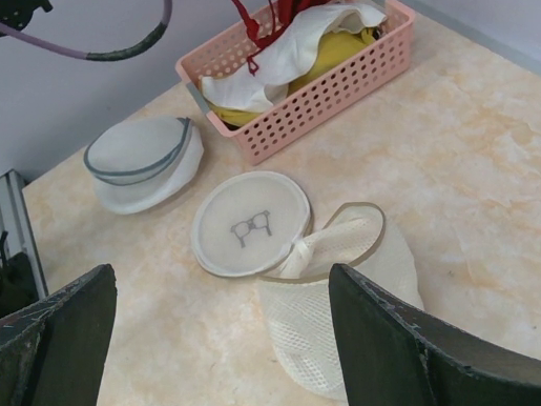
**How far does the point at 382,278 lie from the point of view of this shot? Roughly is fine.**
40 cm from the camera.

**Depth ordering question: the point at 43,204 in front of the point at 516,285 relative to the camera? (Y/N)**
N.

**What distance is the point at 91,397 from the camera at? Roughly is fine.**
Close to 12 cm.

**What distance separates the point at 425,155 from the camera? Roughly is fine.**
About 58 cm from the camera.

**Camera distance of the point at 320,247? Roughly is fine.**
It's roughly 49 cm from the lens.

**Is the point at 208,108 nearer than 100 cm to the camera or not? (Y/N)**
Y.

